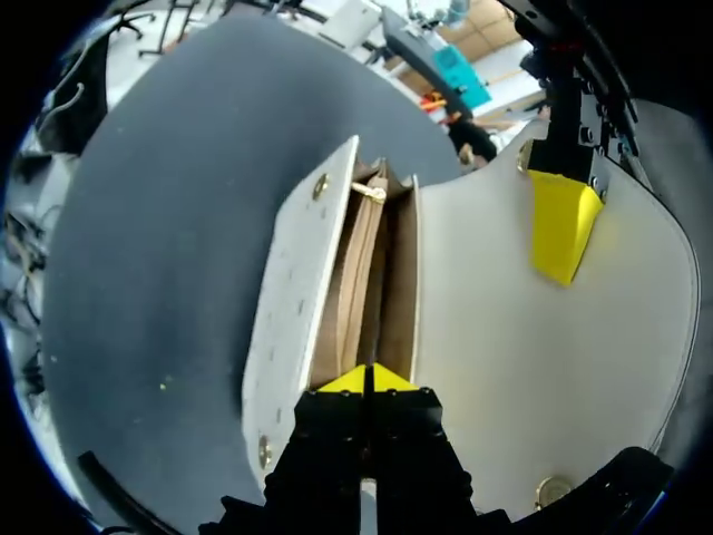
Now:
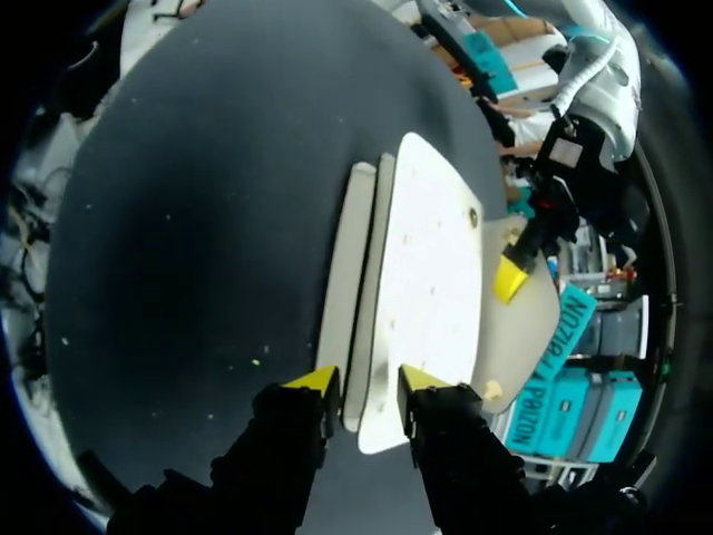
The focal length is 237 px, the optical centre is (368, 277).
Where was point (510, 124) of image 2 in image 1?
[492, 138]
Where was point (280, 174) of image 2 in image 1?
[172, 245]
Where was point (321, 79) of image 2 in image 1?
[217, 144]
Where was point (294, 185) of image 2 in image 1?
[183, 253]
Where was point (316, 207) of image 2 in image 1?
[201, 269]
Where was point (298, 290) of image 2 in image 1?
[187, 336]
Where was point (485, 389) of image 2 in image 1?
hidden
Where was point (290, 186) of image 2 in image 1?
[180, 254]
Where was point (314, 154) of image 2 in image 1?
[201, 222]
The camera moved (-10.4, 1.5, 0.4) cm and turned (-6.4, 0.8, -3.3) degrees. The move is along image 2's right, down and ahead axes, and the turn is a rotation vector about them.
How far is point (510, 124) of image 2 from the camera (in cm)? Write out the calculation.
Same point in image 1: (492, 138)
Lens distortion: too large to triangulate
Depth ~ 138.4 cm
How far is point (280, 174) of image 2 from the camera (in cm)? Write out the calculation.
Same point in image 1: (172, 245)
Lens distortion: too large to triangulate
Depth ~ 13.3 cm
